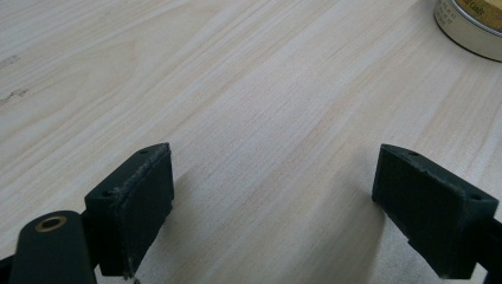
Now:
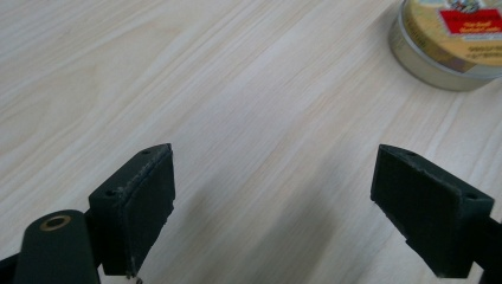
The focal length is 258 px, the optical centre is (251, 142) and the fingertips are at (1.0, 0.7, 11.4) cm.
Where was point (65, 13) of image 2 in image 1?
out of view
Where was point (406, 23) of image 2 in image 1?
out of view
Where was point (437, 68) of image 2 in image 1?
[498, 36]
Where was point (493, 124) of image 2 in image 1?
out of view
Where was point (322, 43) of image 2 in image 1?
[364, 20]
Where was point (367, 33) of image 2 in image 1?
[411, 12]
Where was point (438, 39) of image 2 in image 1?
[500, 3]
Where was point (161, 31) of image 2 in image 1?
[199, 11]
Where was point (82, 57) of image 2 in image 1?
[122, 33]
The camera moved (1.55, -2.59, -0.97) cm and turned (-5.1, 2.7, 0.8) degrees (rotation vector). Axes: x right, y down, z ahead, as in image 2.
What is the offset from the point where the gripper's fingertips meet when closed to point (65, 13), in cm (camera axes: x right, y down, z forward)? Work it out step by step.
Match in image 1: out of view, so can't triangulate
Depth ≈ 16.3 cm
Right of the camera ≈ -11.9 cm
Down from the camera ≈ -8.2 cm
From the fingertips = (right, down, depth) - fingertips = (-11.9, -8.2, 16.3) - (1.0, 0.7, 11.4) = (-12.9, -8.9, 4.9) cm
Between the fingers? no
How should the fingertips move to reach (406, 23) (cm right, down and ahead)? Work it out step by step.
Match in image 1: out of view, so can't triangulate
Depth ≈ 14.4 cm
Right of the camera ≈ 8.8 cm
Down from the camera ≈ -6.7 cm
From the fingertips = (right, down, depth) - fingertips = (8.8, -6.7, 14.4) - (1.0, 0.7, 11.4) = (7.8, -7.4, 3.0) cm
Between the fingers? no
